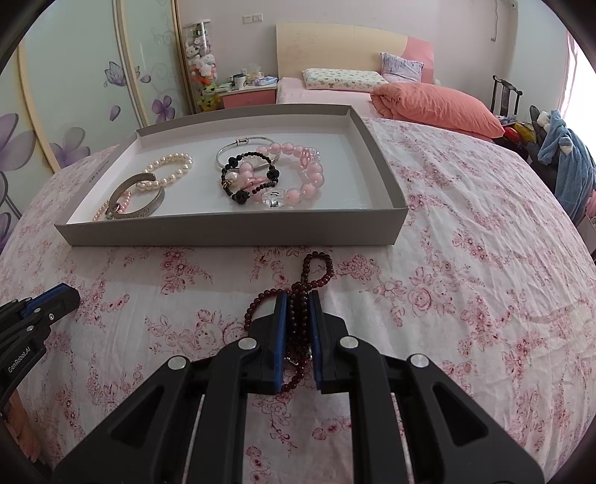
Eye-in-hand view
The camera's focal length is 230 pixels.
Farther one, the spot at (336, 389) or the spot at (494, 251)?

The spot at (494, 251)

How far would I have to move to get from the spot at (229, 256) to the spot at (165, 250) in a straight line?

About 5.6 centimetres

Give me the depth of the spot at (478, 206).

About 18.1 centimetres

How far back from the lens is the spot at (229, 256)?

About 15.1 centimetres

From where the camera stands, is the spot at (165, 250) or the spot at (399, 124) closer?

The spot at (165, 250)

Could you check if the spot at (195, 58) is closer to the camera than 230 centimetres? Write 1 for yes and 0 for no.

1

